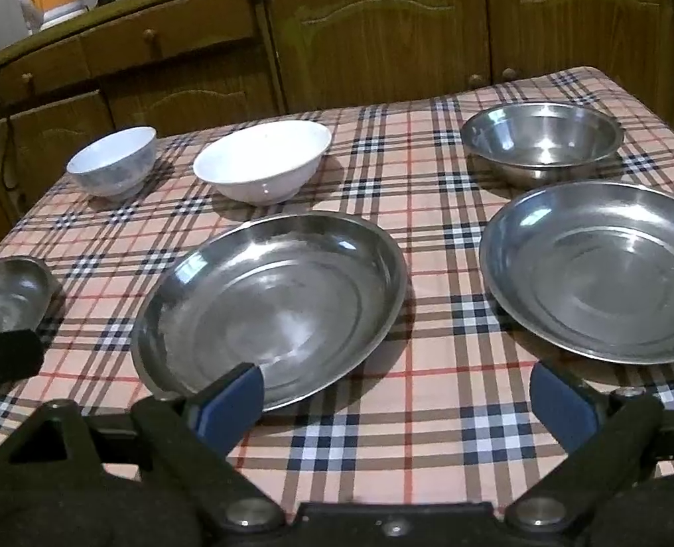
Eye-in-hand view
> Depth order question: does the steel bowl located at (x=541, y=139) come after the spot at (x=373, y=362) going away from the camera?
Yes.
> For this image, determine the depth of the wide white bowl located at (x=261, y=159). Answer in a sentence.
It's about 0.561m away.
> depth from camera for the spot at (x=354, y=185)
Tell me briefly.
About 0.517m from the camera.
